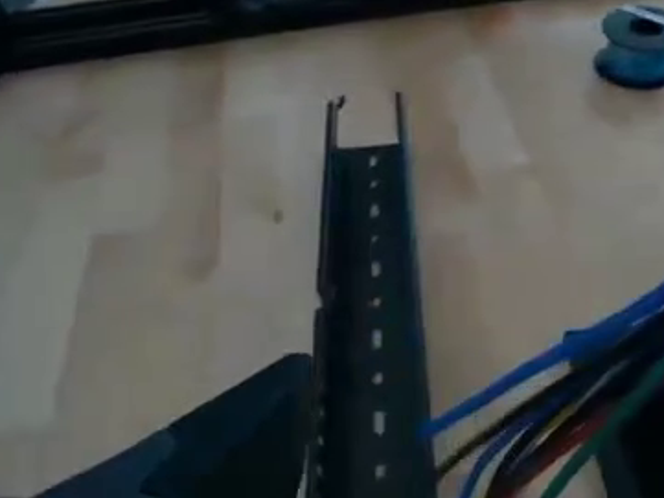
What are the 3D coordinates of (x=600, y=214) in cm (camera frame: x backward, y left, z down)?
(-36.9, -17.4, -2.3)

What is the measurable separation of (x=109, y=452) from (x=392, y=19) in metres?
0.45

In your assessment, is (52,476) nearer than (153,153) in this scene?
Yes

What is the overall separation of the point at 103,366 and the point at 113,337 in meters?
0.02

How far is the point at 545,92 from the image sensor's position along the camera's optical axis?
1.497ft

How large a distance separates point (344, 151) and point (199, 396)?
204 millimetres

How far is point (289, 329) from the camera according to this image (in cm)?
34.7

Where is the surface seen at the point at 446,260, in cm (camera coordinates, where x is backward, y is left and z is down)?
(-36.2, -7.1, 0.7)

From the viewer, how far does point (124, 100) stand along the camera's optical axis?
521mm

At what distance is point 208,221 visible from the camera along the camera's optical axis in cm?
41.2

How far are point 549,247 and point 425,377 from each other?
121 mm

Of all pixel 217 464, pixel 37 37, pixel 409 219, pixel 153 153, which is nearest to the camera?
pixel 217 464

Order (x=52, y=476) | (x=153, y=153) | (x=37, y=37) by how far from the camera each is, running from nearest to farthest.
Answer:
(x=52, y=476)
(x=153, y=153)
(x=37, y=37)

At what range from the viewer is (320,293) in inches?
13.45

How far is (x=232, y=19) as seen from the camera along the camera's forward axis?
55.6cm

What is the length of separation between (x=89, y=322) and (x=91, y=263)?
48 millimetres

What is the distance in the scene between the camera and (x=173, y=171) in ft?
1.48

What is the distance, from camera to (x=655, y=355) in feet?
0.28

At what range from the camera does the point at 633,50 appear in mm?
428

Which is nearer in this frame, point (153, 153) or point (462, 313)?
point (462, 313)

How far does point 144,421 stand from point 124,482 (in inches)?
10.81

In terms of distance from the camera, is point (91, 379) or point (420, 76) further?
point (420, 76)

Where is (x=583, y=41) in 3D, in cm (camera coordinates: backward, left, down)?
(-49.8, -21.7, -18.0)
